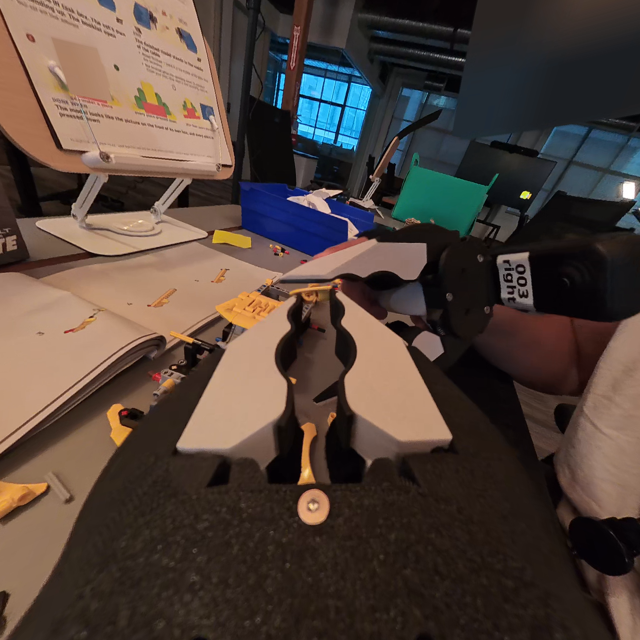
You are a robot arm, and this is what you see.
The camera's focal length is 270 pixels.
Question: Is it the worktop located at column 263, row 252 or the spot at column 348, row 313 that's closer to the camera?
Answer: Closer: the spot at column 348, row 313

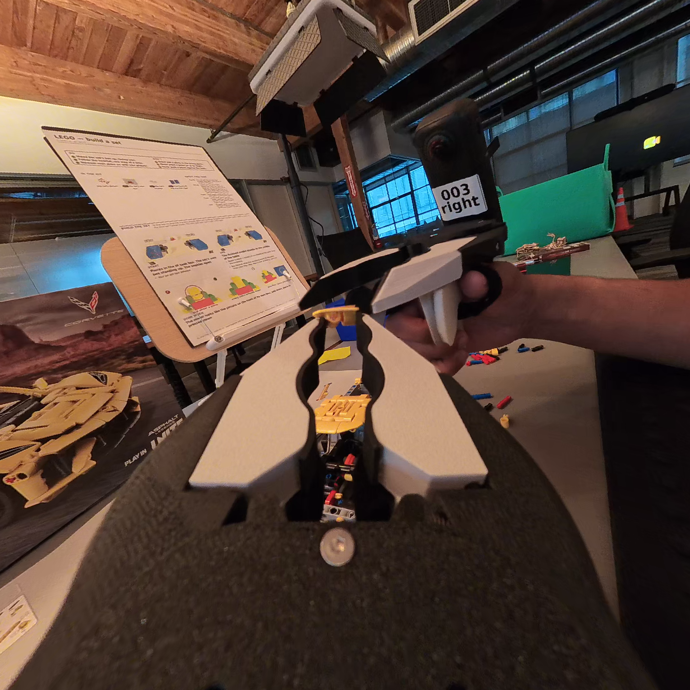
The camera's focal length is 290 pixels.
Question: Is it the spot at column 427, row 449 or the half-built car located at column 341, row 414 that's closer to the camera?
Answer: Closer: the spot at column 427, row 449

